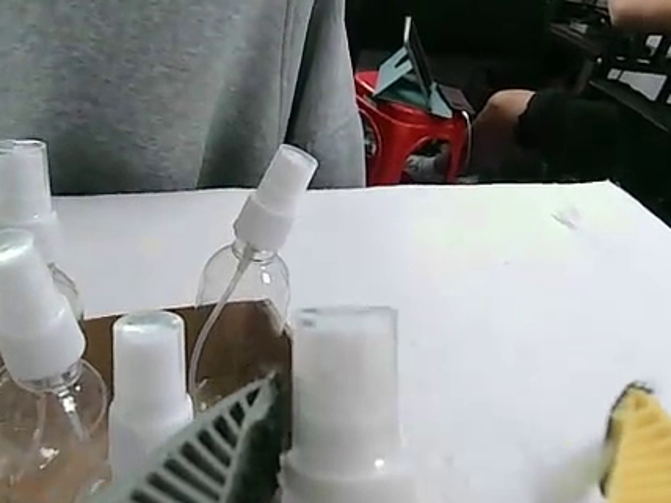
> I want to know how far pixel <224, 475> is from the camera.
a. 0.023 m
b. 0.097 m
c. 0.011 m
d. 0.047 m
b.
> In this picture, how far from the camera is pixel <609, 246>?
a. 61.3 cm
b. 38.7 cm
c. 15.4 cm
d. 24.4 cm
a.
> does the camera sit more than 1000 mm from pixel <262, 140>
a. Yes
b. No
b.
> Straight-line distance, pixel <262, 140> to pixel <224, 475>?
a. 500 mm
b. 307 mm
a.
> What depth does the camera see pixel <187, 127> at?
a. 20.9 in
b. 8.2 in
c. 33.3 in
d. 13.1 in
a.
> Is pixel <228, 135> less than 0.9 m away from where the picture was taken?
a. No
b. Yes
b.
